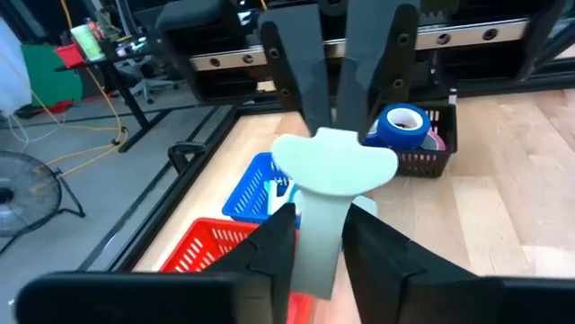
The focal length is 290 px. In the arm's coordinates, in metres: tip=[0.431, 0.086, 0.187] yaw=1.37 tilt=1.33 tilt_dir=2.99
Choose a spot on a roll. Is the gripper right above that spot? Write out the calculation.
Roll: pixel (404, 122)
Where the gripper would land: (317, 215)
Error right in the image ≈ 0.115 m
Error up in the image ≈ 0.259 m
Image right, in the arm's axes = (cos(yaw), sin(yaw)) = (cos(1.37), sin(1.37)) = (0.199, 0.980)
Image up, in the arm's axes = (-sin(yaw), cos(yaw)) = (-0.980, 0.199)
Move = error right · image right + error up · image up = 0.115 · (0.199, 0.980) + 0.259 · (-0.980, 0.199) = (-0.231, 0.164) m
New position = tip + move = (0.431, 0.086) + (-0.231, 0.164) = (0.200, 0.250) m
Distance to move = √((-0.231)² + 0.164²) = 0.283 m
Lined up (within 0.02 m)? 0.283 ≥ 0.02, so no
